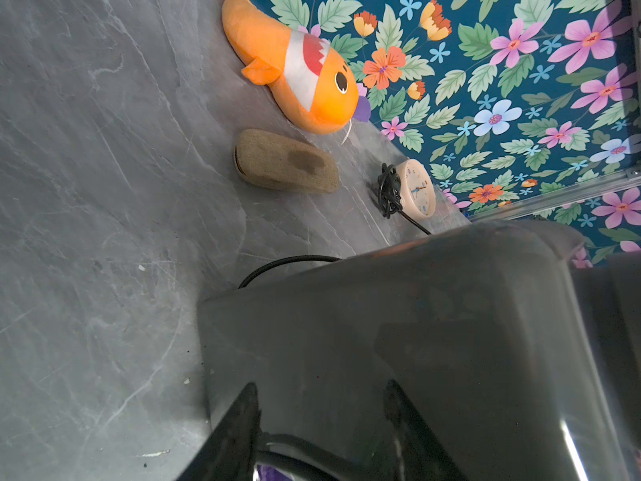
Prompt: Please report the distance between the lens and point 526,434. (Unit: mm)
Response: 69 mm.

Prompt: Estimate depth: point 404,123. (Unit: mm)
Response: 601 mm.

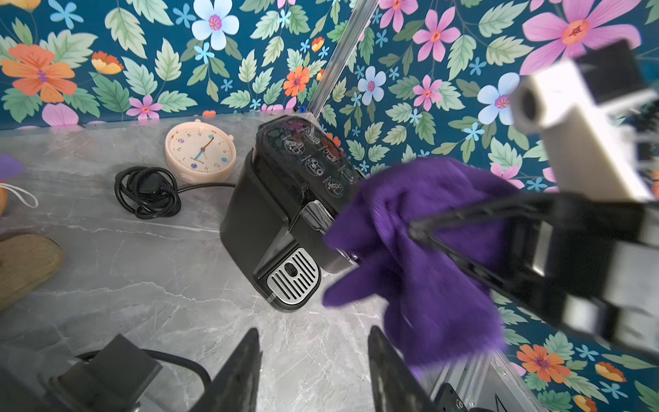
Prompt: Please report the distance between the lens and point 266,173. (Unit: mm)
Response: 262 mm.

Prompt: Estimate depth: point 139,293. (Unit: mm)
Response: 325 mm.

